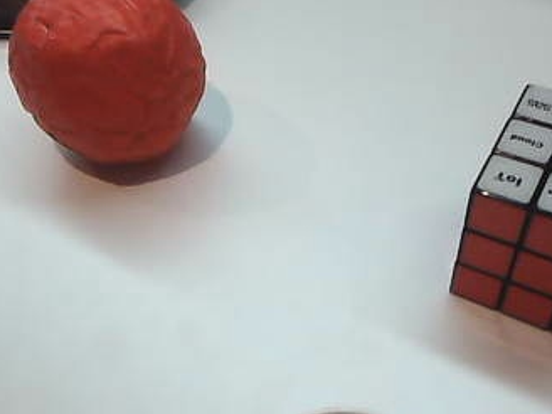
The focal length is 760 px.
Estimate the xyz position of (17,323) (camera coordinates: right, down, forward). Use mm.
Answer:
(-94, 43, 281)

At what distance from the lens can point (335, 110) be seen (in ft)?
1.149

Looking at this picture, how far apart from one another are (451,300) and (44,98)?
0.170 m

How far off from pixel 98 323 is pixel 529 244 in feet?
0.503

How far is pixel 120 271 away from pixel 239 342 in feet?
0.187

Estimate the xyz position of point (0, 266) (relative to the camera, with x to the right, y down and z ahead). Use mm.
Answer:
(-106, 23, 299)

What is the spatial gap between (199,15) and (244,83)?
5.8cm

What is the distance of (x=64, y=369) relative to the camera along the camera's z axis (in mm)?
267

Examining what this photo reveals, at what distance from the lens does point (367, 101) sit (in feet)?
1.157

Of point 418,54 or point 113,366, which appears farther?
point 418,54

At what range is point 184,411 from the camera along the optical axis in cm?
25.5

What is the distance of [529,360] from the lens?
0.262 m

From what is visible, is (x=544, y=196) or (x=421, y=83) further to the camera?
(x=421, y=83)

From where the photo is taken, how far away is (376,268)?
291mm

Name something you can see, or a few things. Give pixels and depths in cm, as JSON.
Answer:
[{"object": "white counter", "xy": [253, 285], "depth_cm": 28.8}]

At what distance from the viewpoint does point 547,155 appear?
247mm

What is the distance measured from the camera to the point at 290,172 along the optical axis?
0.326 meters

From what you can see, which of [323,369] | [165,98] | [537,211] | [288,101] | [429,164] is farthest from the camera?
[288,101]
